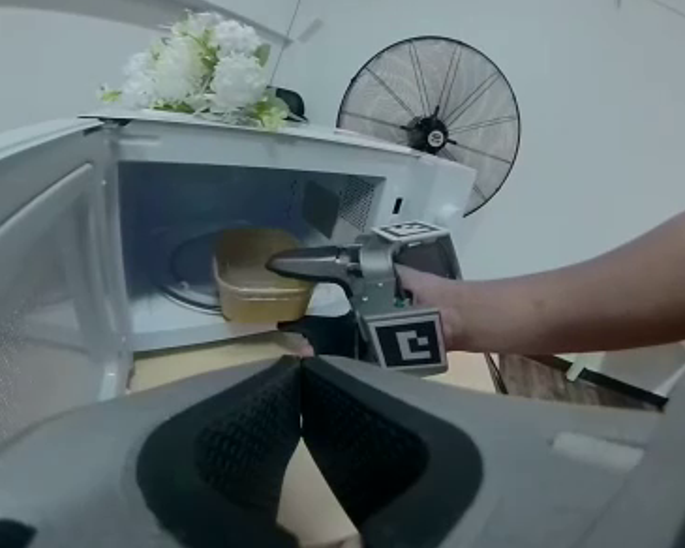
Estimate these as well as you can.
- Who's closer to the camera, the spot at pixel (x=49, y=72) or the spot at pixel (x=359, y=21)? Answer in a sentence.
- That would be the spot at pixel (x=49, y=72).
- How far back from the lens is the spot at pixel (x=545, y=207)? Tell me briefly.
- Estimated at 137.8 centimetres.
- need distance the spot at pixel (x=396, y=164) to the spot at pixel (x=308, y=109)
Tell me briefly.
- ~162.1 centimetres
